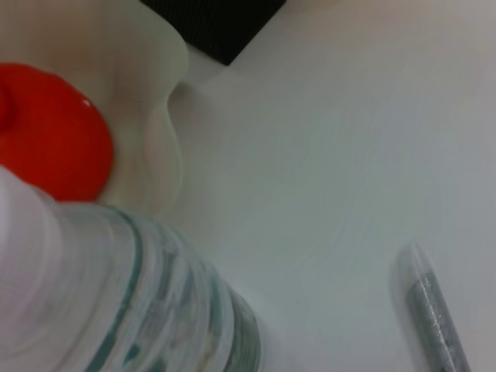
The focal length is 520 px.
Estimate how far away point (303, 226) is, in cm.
25.7
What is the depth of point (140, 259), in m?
0.120
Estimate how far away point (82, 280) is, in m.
0.100
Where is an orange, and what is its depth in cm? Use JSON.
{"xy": [51, 131], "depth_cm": 24.6}
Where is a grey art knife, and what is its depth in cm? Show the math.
Location: (440, 334)
Edges: (417, 337), (453, 324)
Size in the image = √((453 - 417)² + (337 - 324)²) = 38 px
True size ≈ 1.7 cm
Depth = focal length × true size / size in the image = 520 × 1.7 / 38 = 23.3 cm
